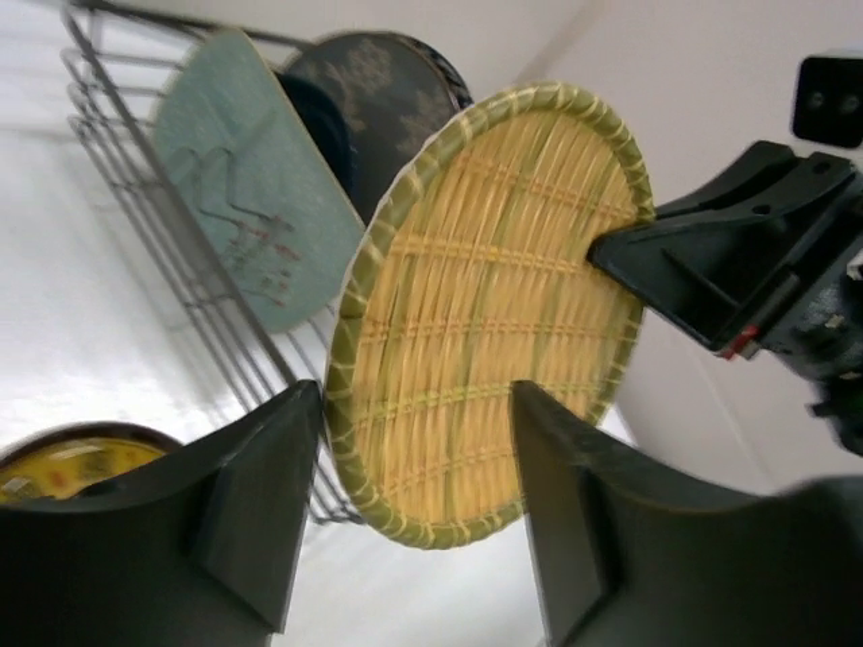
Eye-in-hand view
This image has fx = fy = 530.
Q1. Gripper fingertips to the rack located at (196, 279), straight line: at most 0.16 m?
A. Yes B. No
A1. B. No

Q2. Hey, is the pale mint plate located at (240, 158) off to the right of your fingertips?
A. Yes B. No
A2. B. No

Q3. gripper goes 0.2 m forward, fingertips past the pale mint plate located at (240, 158)?
A. Yes B. No
A3. B. No

Q4. Using the pale mint plate located at (240, 158) as the anchor, which vertical direction in the image is the rack located at (196, 279)? Pick up or down.
A. up B. down
A4. B. down

